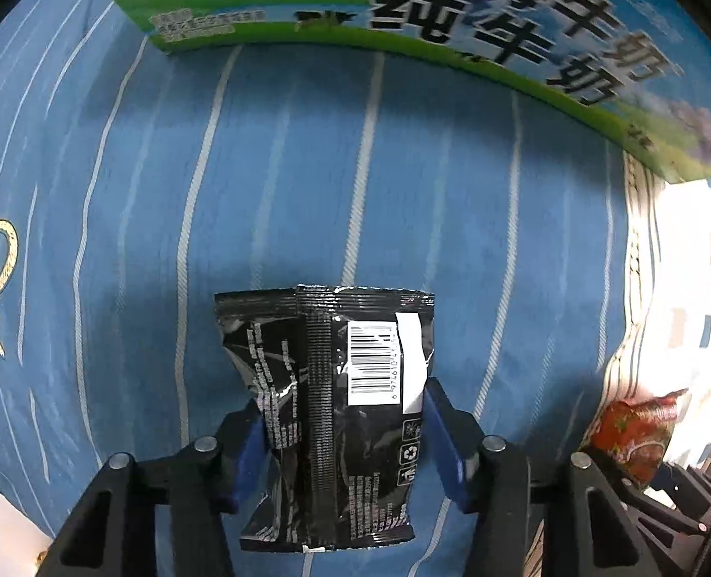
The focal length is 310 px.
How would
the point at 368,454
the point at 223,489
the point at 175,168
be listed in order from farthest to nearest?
the point at 175,168 → the point at 368,454 → the point at 223,489

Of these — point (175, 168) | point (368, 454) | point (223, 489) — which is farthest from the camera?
point (175, 168)

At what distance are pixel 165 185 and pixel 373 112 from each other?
105 mm

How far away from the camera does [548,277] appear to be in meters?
0.136

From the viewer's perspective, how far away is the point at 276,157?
124 mm

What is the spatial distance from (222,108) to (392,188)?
0.092 m

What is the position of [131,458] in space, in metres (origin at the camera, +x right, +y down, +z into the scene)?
(-0.064, 0.048, 0.060)

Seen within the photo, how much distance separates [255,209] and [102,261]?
8.8 centimetres

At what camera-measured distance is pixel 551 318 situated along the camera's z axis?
136 millimetres

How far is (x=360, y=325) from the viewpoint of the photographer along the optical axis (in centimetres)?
10.0

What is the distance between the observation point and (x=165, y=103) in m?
0.117

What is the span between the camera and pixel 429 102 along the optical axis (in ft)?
0.424

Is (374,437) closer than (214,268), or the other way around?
(374,437)

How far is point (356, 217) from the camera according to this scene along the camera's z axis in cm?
13.0

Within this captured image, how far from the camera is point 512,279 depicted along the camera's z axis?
13.5cm

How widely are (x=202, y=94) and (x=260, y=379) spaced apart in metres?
0.138

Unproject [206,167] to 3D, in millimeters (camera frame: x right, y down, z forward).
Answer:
(-68, -56, 121)

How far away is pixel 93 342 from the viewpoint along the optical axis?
116mm

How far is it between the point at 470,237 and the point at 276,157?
0.094 meters

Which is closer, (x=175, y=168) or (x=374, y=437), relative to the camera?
(x=374, y=437)

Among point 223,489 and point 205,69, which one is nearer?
point 223,489

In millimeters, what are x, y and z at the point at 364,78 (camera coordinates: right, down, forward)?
(5, -103, 126)

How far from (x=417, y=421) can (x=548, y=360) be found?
0.087 meters
